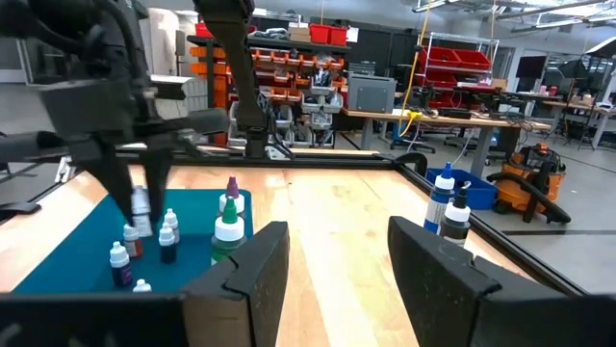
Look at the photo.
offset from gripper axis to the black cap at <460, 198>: 18 centimeters to the right; 11 centimeters down
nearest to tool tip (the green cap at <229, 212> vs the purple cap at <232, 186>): The green cap
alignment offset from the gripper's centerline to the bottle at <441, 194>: 20 centimeters to the right; 14 centimeters down
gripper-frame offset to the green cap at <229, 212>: 9 centimeters to the left; 8 centimeters down; 17 centimeters forward
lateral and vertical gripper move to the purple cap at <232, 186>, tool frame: 9 centimeters to the left; 7 centimeters down
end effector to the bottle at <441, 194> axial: 35 centimeters
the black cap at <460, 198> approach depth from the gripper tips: 25 centimeters
